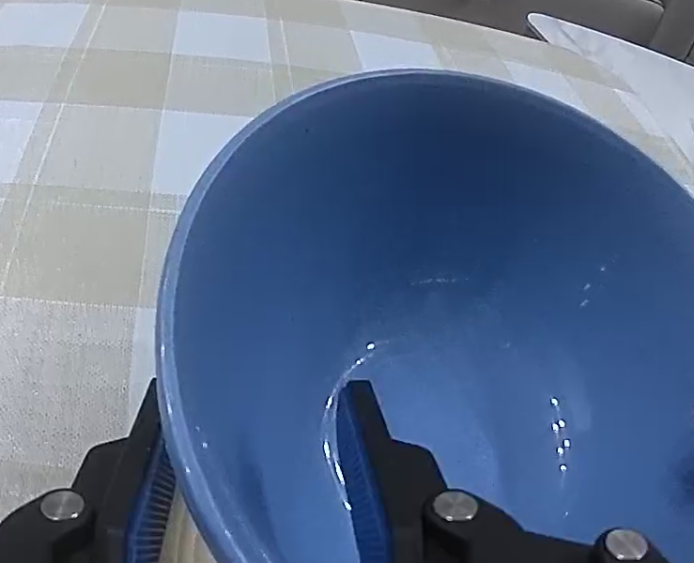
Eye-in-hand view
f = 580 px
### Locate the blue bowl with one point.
[467, 296]

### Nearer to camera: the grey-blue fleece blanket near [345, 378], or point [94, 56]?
Can't see any grey-blue fleece blanket.

